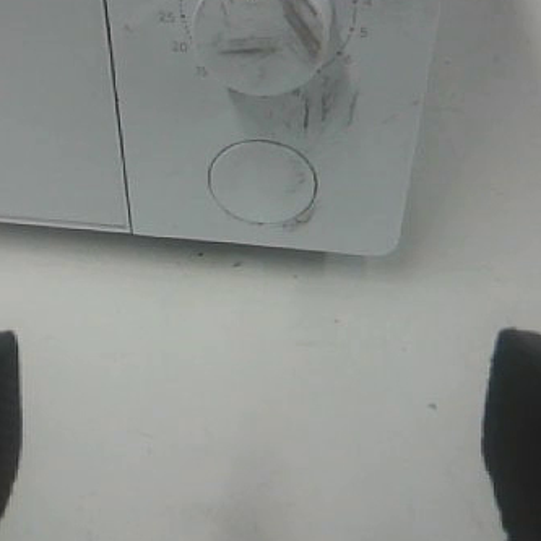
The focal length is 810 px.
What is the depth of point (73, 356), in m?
0.267
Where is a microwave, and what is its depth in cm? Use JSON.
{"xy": [138, 26], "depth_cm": 23.4}
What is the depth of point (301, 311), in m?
0.283
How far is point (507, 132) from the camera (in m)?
0.372
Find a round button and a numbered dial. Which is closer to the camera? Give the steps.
Round button: pixel (262, 181), depth ≈ 26.4 cm
Numbered dial: pixel (262, 31), depth ≈ 21.1 cm
Compare the depths: 21.1 < 26.4
Answer: numbered dial
